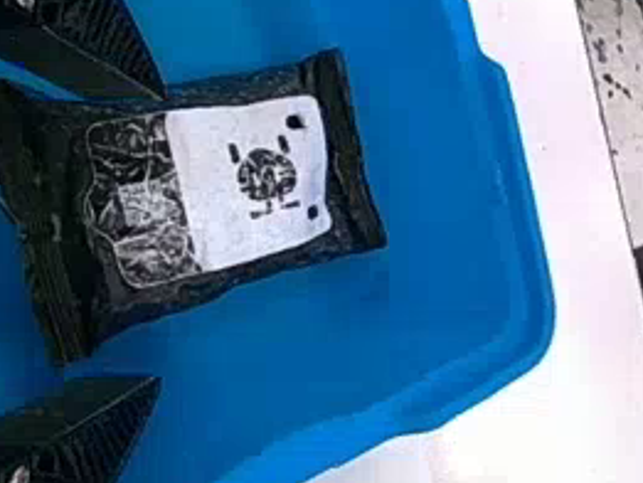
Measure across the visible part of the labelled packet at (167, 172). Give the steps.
True span: about 13.1 cm
Endpoints: (16, 223), (351, 112)
Span in the image = sqrt((351 - 16)^2 + (223 - 112)^2) = 353 px
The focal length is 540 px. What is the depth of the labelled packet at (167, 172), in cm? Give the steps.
Depth = focal length * true span / span in the image = 540 * 13.1 / 353 = 20.0 cm
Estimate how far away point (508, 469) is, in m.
0.29
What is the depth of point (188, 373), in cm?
20.8
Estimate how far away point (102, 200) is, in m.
0.17
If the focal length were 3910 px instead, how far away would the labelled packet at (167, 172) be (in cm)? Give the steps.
Depth = focal length * true span / span in the image = 3910 * 13.1 / 353 = 145.1 cm
